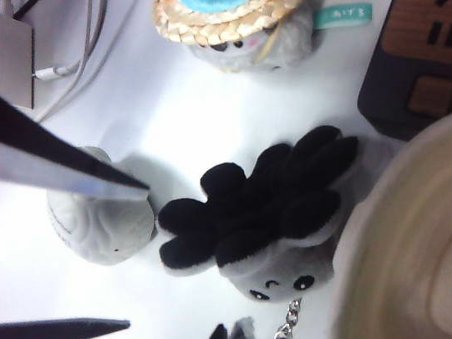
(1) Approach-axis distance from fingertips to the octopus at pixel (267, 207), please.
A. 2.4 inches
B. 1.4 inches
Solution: A
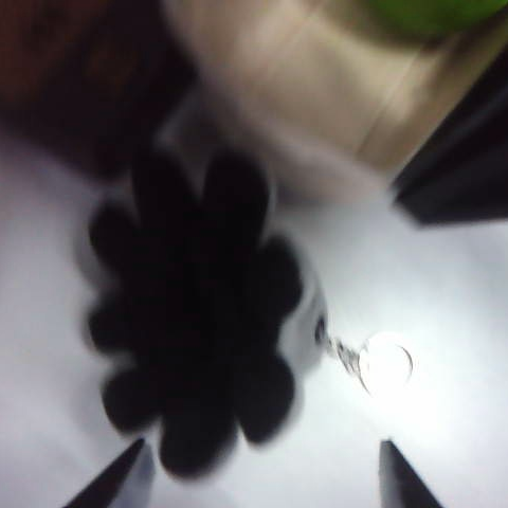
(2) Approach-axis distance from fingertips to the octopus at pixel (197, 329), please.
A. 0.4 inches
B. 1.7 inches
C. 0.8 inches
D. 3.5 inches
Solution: B
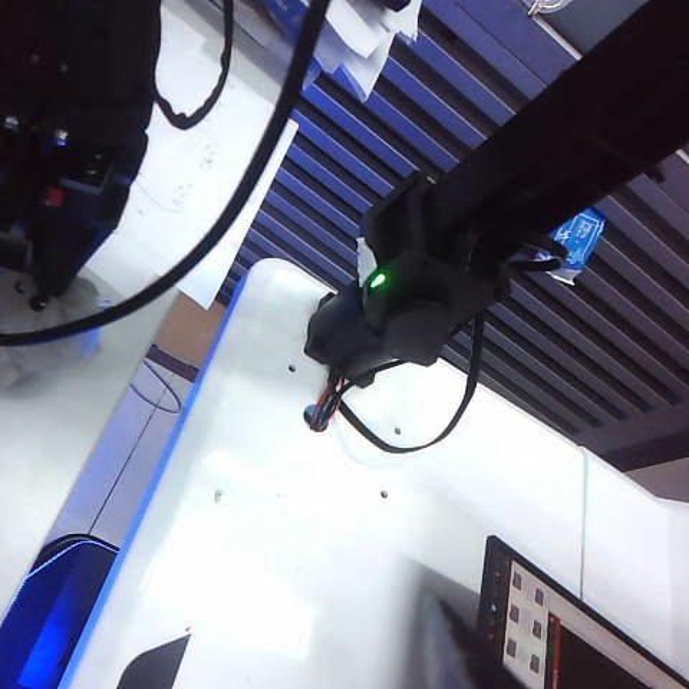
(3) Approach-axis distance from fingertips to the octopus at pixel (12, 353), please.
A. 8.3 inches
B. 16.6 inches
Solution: A
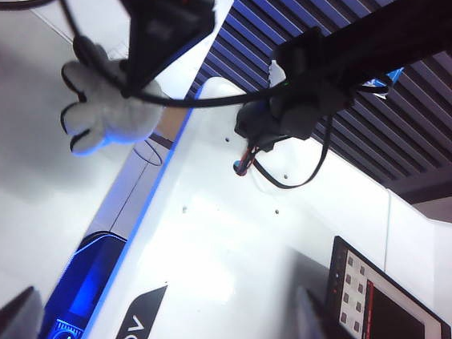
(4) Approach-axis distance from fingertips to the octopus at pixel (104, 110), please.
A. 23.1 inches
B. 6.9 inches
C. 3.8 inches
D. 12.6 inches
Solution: B
